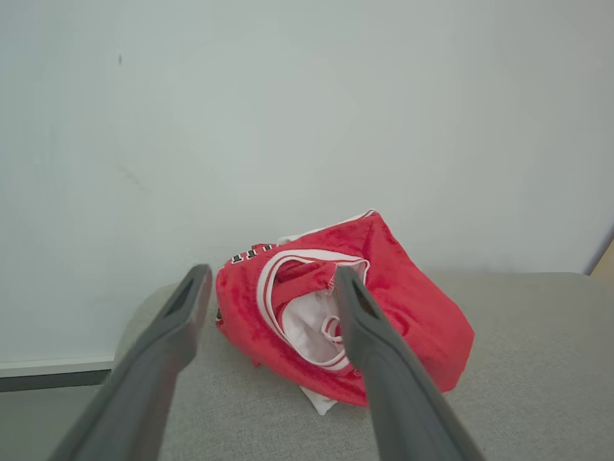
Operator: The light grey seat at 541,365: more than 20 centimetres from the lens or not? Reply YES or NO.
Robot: YES.
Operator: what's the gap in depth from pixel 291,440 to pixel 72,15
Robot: 13.1 centimetres.
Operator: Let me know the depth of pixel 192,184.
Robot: 48.2 centimetres.
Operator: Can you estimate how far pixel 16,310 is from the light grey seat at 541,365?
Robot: 75.3 centimetres.
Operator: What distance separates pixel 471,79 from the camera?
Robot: 58.4 centimetres.
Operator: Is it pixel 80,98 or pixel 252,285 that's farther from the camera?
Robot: Pixel 80,98.
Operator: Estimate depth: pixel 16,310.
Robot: 45.2 centimetres.
